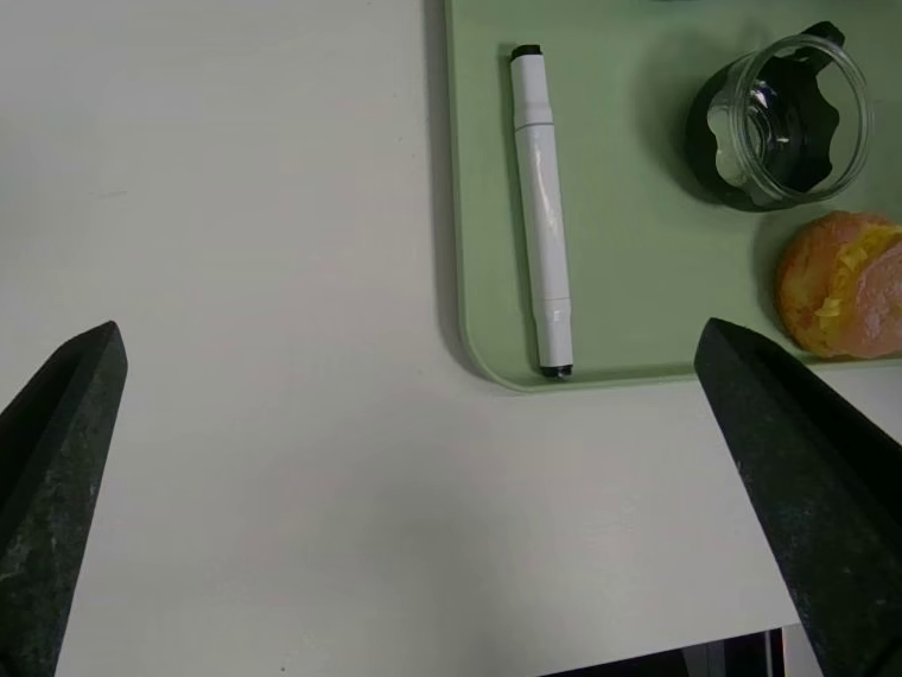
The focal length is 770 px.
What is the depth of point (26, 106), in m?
0.313
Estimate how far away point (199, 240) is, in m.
0.332
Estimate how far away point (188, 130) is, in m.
0.330
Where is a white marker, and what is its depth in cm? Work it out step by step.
Pixel: (526, 62)
Endpoints: (525, 45), (559, 377)
Span in pixels = √((559 − 525)² + (377 − 45)²) = 334 px
Actual span ≈ 15.5 cm
Distance from the camera = focal length × actual span / span in pixels = 770 × 15.5 / 334 = 35.7 cm
